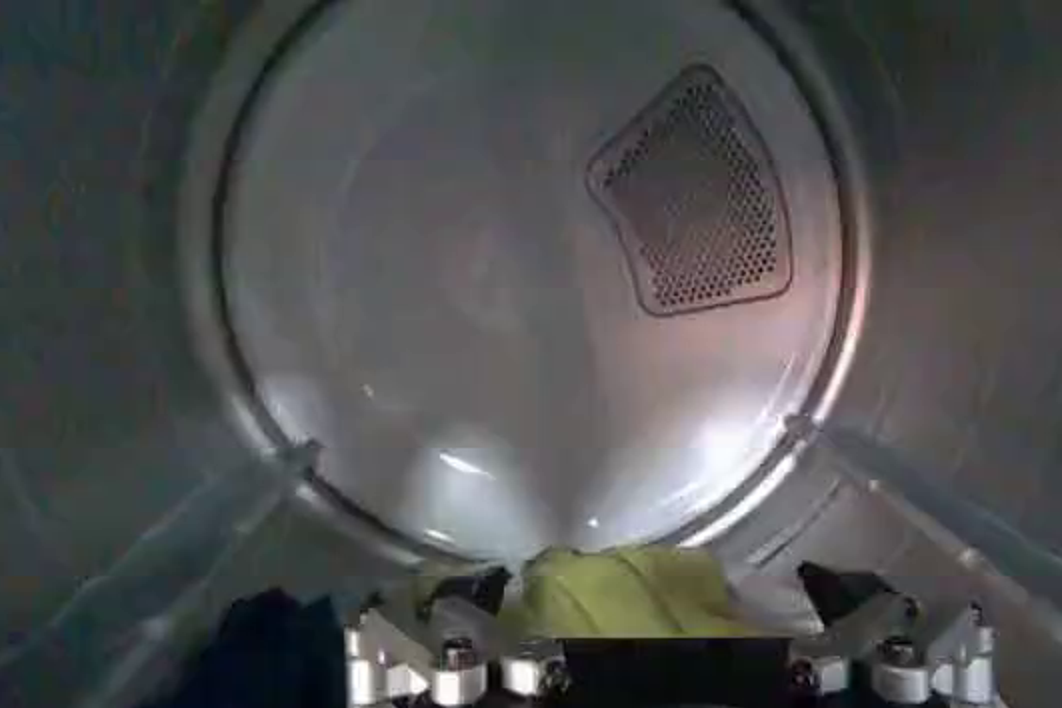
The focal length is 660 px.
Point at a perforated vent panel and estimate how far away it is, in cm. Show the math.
Pixel: (691, 195)
Edges: (650, 104), (737, 302)
Size in pixels = √((737 - 650)² + (302 - 104)²) = 216 px
Real size ≈ 20.9 cm
Depth = focal length · real size / size in pixels = 660 · 20.9 / 216 = 63.9 cm
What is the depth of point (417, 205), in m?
0.615
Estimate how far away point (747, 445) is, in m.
0.709
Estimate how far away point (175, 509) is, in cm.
48.2
